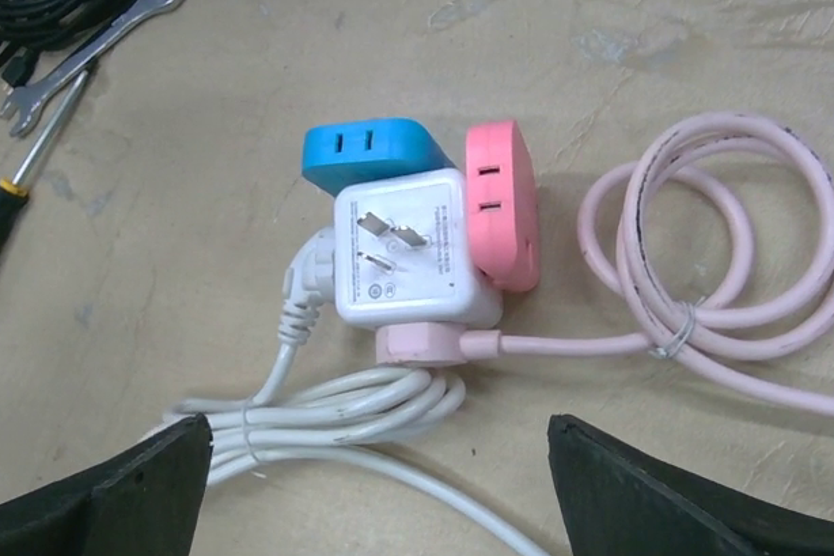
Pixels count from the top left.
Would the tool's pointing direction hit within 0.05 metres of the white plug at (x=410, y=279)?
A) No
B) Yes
B)
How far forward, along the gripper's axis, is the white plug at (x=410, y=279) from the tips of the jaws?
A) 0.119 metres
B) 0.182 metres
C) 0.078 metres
C)
